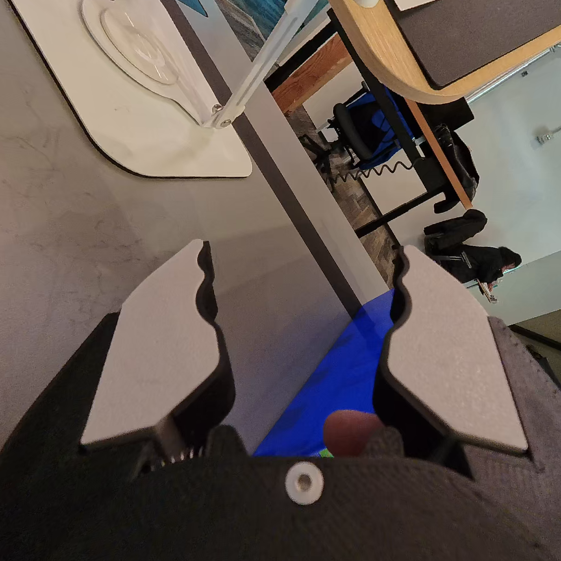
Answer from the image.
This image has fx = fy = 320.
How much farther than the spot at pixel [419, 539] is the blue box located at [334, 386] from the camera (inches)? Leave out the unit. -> 6.3
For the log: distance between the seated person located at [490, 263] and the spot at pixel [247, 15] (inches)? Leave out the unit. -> 159.4
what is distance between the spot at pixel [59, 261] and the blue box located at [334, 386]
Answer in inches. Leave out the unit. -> 6.4
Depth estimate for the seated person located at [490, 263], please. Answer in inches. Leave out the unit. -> 137.0
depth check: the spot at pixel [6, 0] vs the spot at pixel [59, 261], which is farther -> spot at pixel [6, 0]
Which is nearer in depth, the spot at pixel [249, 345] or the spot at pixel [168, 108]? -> spot at pixel [249, 345]
